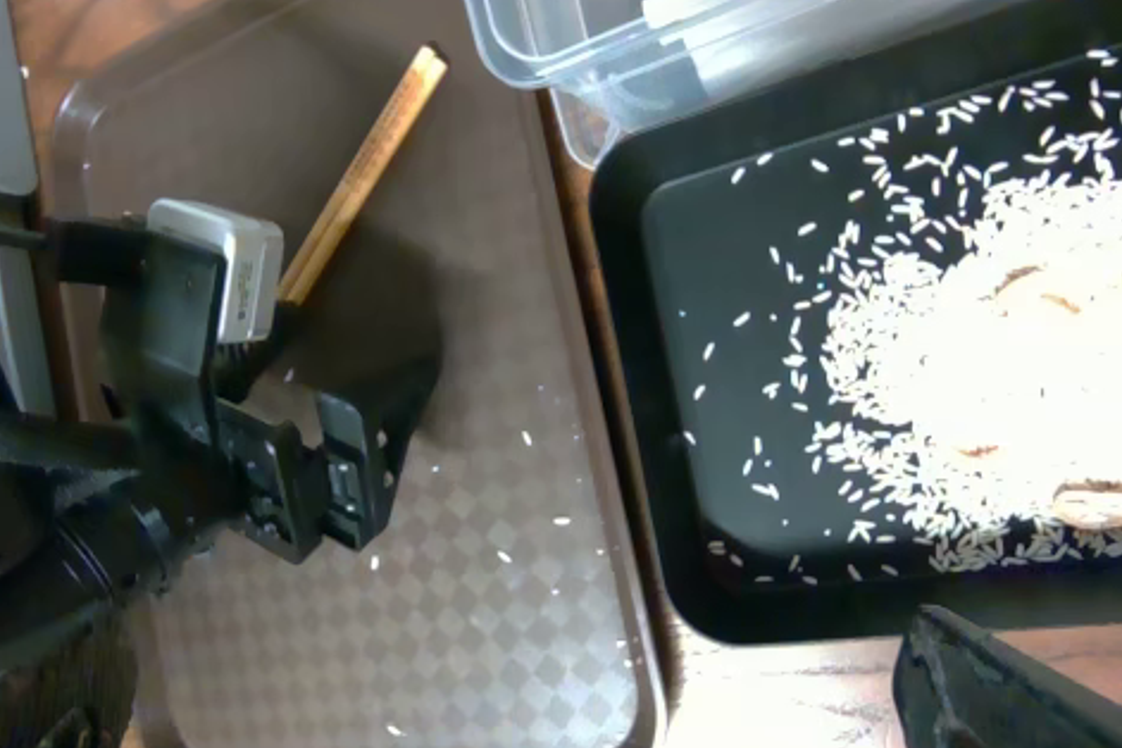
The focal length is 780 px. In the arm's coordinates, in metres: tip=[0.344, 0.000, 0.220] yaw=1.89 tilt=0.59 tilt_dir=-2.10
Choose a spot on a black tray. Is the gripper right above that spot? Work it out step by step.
Black tray: at (1027, 44)
Going straight down, the gripper lands at: (743, 482)
Error right in the image ≈ 0.094 m
Error up in the image ≈ 0.152 m
Image right, in the arm's axes = (cos(yaw), sin(yaw)) = (cos(1.89), sin(1.89)) = (-0.314, 0.949)
Image up, in the arm's axes = (-sin(yaw), cos(yaw)) = (-0.949, -0.314)
Move = error right · image right + error up · image up = 0.094 · (-0.314, 0.949) + 0.152 · (-0.949, -0.314) = (-0.174, 0.041) m
New position = tip + move = (0.344, 0.000) + (-0.174, 0.041) = (0.170, 0.041) m
Distance to move = √((-0.174)² + 0.041²) = 0.179 m
Lined up (within 0.02 m)? 0.179 ≥ 0.02, so no
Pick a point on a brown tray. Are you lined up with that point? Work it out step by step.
Brown tray: at (434, 663)
Going straight down, the gripper lands at: (743, 482)
Error right in the image ≈ -0.138 m
Error up in the image ≈ -0.092 m
Image right, in the arm's axes = (cos(yaw), sin(yaw)) = (cos(1.89), sin(1.89)) = (-0.314, 0.949)
Image up, in the arm's axes = (-sin(yaw), cos(yaw)) = (-0.949, -0.314)
Move = error right · image right + error up · image up = -0.138 · (-0.314, 0.949) + (-0.092) · (-0.949, -0.314) = (0.131, -0.102) m
New position = tip + move = (0.344, 0.000) + (0.131, -0.102) = (0.475, -0.102) m
Distance to move = √(0.131² + (-0.102)²) = 0.166 m
Lined up (within 0.02 m)? 0.166 ≥ 0.02, so no
